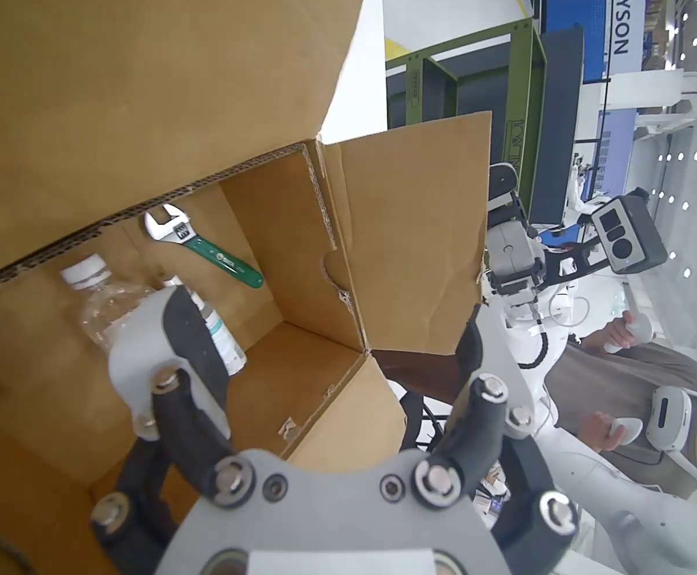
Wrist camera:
1. delta depth the surface at (606, 118) vs the surface at (135, 343), in m? Answer in JSON.
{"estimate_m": 3.531}
2. What's the camera depth reading for the surface at (421, 74), in m? Answer in JSON.
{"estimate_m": 0.897}
3. What's farther from the viewpoint: the surface at (571, 101) or the surface at (571, 322)? Answer in JSON.
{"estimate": "surface at (571, 101)"}
